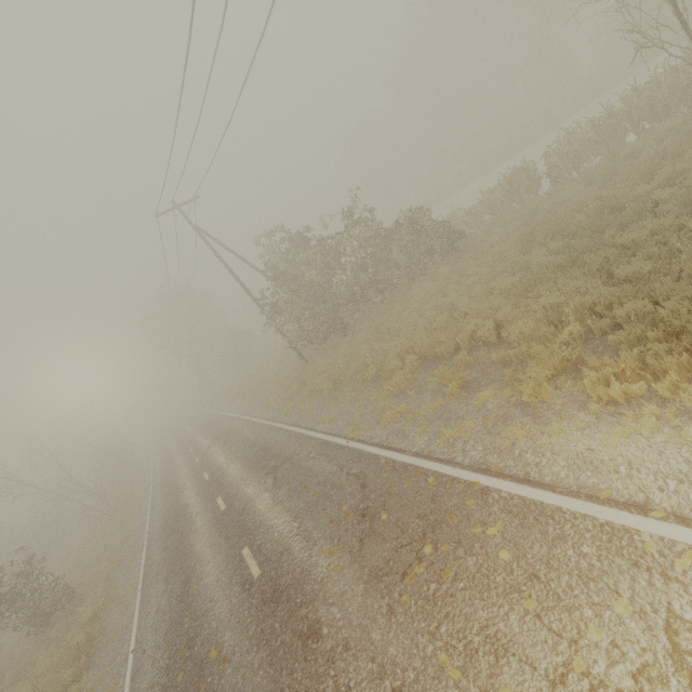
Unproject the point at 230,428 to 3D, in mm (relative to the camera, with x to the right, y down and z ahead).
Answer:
(-7296, 5241, 21922)

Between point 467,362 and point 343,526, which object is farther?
point 467,362

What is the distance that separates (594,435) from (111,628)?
15211 mm

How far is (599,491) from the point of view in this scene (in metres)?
4.35

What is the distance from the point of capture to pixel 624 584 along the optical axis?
3377 millimetres

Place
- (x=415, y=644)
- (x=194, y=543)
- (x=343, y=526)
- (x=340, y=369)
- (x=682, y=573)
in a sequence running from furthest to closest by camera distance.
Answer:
1. (x=340, y=369)
2. (x=194, y=543)
3. (x=343, y=526)
4. (x=415, y=644)
5. (x=682, y=573)

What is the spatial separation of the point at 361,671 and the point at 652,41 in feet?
45.4

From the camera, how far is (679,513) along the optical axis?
11.9ft

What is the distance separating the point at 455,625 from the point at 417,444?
3773 millimetres

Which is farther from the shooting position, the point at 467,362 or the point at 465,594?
the point at 467,362

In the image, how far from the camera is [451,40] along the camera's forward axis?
33688 mm

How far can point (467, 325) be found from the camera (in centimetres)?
1012

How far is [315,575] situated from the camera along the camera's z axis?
6.31m

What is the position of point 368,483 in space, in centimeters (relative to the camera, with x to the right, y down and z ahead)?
(48, 298, 748)

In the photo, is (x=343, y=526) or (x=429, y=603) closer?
(x=429, y=603)

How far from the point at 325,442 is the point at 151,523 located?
12781mm

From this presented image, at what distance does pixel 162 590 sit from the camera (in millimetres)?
10383

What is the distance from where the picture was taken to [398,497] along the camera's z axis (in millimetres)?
6496

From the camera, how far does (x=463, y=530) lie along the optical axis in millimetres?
5027

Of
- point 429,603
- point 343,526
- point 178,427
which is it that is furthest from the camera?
point 178,427

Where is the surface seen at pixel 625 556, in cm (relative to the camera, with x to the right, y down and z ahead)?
(287, 216, 355)

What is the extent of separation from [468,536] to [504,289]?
25.7 feet
